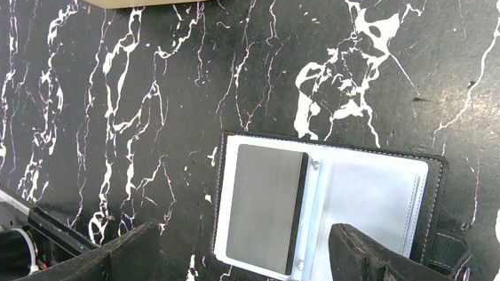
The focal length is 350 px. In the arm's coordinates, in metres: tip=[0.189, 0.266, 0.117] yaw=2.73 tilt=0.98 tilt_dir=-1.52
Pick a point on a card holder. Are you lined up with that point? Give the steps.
Card holder: at (369, 206)
Where the gripper would land, going straight down: (325, 211)
Gap right in the picture ≈ 0.028 m
Gap up in the picture ≈ 0.005 m
Picture right, in the arm's axes = (cos(yaw), sin(yaw)) = (cos(2.73), sin(2.73)) = (-0.916, 0.400)
Picture up, in the arm's axes = (-sin(yaw), cos(yaw)) = (-0.400, -0.916)
Move = gap right × picture right + gap up × picture up = 0.028 × (-0.916, 0.400) + 0.005 × (-0.400, -0.916) = (-0.028, 0.007) m
Target = tip + move = (0.189, 0.266) + (-0.028, 0.007) = (0.161, 0.273) m
Distance to move = √((-0.028)² + 0.007²) = 0.029 m
Lined up (within 0.02 m)? 0.029 ≥ 0.02, so no
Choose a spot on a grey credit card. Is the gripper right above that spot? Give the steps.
Grey credit card: at (260, 206)
Where the gripper would land, going straight down: (325, 211)
Gap right in the picture ≈ -0.046 m
Gap up in the picture ≈ 0.002 m
Picture right, in the arm's axes = (cos(yaw), sin(yaw)) = (cos(2.73), sin(2.73)) = (-0.916, 0.400)
Picture up, in the arm's axes = (-sin(yaw), cos(yaw)) = (-0.400, -0.916)
Move = gap right × picture right + gap up × picture up = -0.046 × (-0.916, 0.400) + 0.002 × (-0.400, -0.916) = (0.041, -0.020) m
Target = tip + move = (0.189, 0.266) + (0.041, -0.020) = (0.230, 0.246) m
Distance to move = √(0.041² + (-0.020)²) = 0.046 m
Lined up (within 0.02 m)? 0.046 ≥ 0.02, so no
